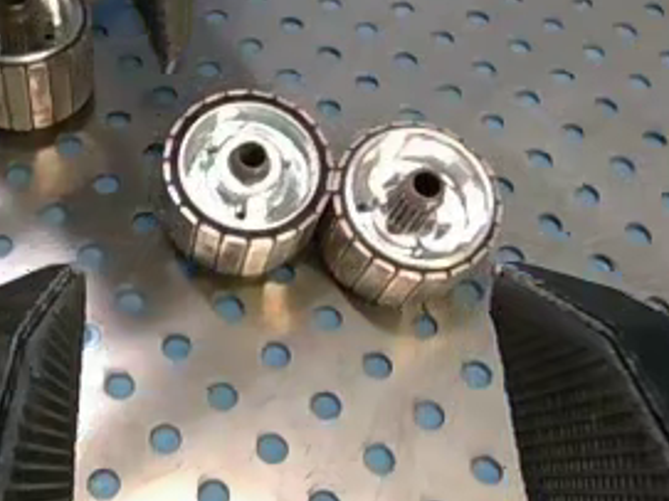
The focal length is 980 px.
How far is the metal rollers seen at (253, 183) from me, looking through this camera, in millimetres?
210 mm
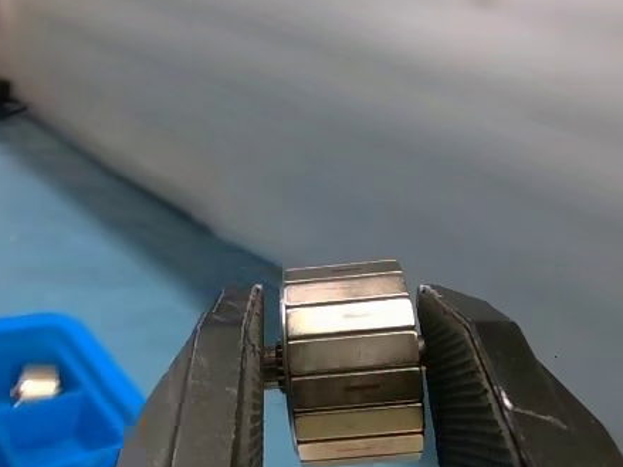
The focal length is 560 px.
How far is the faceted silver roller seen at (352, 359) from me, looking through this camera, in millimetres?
92 mm
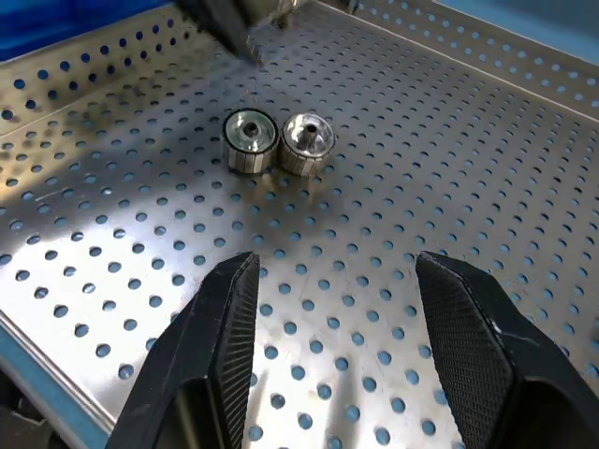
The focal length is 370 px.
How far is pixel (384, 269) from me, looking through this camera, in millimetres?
208 mm
